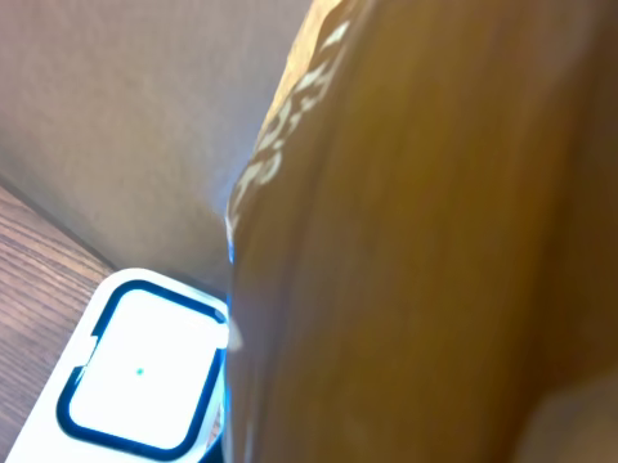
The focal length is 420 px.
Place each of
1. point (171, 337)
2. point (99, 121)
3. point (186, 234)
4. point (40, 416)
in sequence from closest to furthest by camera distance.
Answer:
point (40, 416) → point (171, 337) → point (99, 121) → point (186, 234)

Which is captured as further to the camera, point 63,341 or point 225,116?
point 63,341

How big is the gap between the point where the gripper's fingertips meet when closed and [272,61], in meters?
0.16

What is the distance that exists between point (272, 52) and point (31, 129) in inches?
7.94

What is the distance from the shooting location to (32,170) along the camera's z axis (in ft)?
1.04

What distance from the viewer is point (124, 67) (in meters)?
0.23

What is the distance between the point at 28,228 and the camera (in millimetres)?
311

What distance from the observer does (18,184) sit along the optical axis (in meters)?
0.33

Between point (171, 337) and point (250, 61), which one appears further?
point (171, 337)

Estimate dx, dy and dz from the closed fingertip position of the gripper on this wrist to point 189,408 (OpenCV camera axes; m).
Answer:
(-0.064, 0.062, 0.132)

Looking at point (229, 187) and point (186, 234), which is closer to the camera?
point (229, 187)

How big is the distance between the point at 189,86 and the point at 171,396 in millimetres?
169

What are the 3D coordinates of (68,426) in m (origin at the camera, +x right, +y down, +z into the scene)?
(-0.115, 0.094, 0.199)

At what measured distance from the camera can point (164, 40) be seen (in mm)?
215

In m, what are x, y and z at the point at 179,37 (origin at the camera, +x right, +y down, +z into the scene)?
(-0.066, -0.099, 0.211)

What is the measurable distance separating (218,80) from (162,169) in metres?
0.08

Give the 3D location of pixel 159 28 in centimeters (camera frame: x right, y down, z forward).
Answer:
(-7.7, -10.5, 21.3)

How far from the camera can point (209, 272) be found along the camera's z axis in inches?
11.91

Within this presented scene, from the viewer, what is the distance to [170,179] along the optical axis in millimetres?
267

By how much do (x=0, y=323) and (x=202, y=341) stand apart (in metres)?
0.14

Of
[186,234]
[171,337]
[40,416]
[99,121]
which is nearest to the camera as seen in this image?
[40,416]

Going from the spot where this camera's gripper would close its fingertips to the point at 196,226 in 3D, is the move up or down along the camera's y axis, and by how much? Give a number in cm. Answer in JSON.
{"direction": "up", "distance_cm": 3.7}

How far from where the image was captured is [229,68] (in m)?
0.21

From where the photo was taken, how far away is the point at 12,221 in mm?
307

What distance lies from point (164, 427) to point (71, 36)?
0.22 m

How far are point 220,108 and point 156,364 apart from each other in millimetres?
144
